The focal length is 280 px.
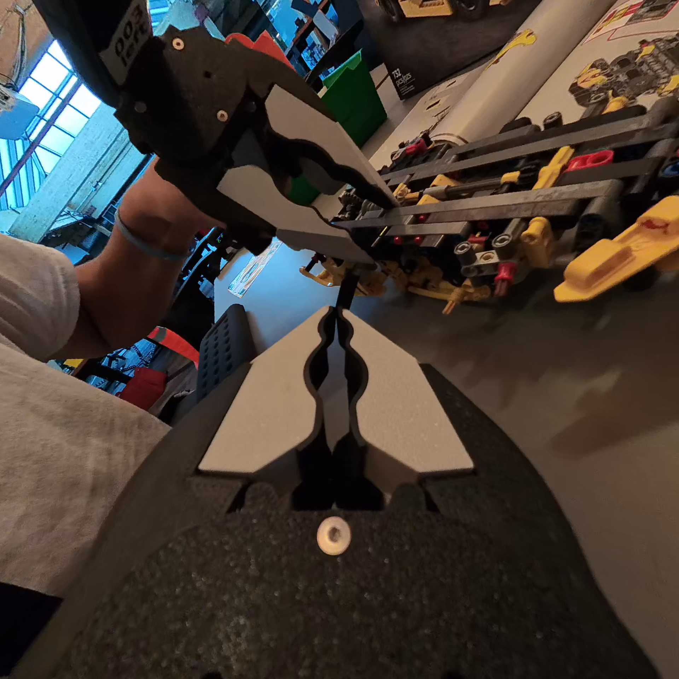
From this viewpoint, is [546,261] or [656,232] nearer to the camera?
[656,232]

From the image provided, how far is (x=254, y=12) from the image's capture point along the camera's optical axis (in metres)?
4.779

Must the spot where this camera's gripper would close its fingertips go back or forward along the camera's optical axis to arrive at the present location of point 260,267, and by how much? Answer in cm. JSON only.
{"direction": "forward", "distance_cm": 39.6}

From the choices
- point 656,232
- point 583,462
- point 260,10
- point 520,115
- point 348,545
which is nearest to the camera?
point 348,545

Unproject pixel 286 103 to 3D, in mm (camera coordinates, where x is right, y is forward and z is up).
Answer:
(-31, 166, 138)

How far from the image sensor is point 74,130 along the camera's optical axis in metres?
4.762

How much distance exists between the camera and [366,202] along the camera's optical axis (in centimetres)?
21.9

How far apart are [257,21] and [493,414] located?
7230 mm

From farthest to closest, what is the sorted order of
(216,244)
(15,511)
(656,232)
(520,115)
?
(216,244), (520,115), (15,511), (656,232)

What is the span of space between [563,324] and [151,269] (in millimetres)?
336

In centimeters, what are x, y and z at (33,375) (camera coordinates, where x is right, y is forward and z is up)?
(-24.8, 23.1, -2.9)

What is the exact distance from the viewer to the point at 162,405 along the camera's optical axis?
2.727 meters

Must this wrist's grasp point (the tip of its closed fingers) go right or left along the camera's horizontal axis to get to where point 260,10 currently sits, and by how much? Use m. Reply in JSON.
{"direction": "left", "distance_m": 1.304}

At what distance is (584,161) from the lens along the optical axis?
0.112 m

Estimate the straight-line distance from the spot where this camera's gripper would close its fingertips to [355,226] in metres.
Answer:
0.084

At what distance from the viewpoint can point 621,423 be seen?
0.110 meters

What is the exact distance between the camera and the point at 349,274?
0.139 meters

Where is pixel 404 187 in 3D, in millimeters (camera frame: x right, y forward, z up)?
(43, 189, 100)

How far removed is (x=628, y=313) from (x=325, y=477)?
0.180 meters

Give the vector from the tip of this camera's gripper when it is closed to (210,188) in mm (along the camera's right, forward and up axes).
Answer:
(-73, 11, 71)

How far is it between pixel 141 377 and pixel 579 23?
347.1 cm

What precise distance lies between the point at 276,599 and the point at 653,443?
0.443 ft

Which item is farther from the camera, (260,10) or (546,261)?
(260,10)

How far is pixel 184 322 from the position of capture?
102.0 cm

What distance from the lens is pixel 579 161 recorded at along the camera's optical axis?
0.113 metres

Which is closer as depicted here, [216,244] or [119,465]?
[119,465]

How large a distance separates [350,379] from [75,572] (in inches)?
10.20
